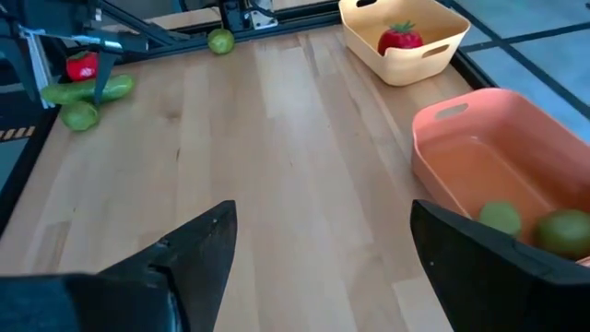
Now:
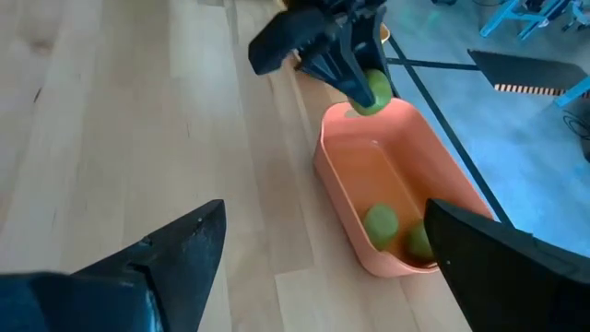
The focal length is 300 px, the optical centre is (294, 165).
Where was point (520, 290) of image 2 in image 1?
on the gripper
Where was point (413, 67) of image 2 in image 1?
[512, 45]
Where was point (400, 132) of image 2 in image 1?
[504, 122]
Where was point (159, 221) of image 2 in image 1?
[279, 243]
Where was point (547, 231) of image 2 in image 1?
out of view
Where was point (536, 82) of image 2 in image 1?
out of view
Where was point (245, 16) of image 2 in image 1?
[321, 49]
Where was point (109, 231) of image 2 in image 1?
[242, 255]
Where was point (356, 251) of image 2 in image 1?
hidden
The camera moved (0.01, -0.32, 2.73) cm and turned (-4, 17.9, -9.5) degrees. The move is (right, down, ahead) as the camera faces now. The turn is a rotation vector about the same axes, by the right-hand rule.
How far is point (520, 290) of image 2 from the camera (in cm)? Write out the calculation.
Same point in image 1: it moves with the camera, so can't triangulate
Depth by eye ≈ 6.7 cm
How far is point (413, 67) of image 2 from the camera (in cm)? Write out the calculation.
Same point in image 1: (512, 45)
Lens distortion: small
With the camera's turn undone = (512, 45) rotated by (4, -17.9, 9.5) degrees = (411, 67)
Parallax in x = 411 − 413 = -2 px, too small to triangulate
Depth by eye ≈ 235.6 cm
